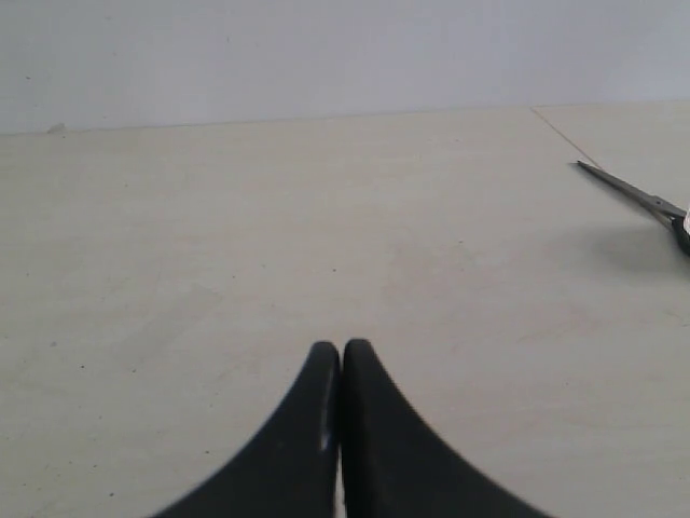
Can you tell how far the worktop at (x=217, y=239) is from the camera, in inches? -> 18.5 in
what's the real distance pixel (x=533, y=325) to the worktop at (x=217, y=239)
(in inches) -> 10.6 in
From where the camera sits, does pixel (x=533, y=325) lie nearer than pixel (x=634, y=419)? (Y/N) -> N
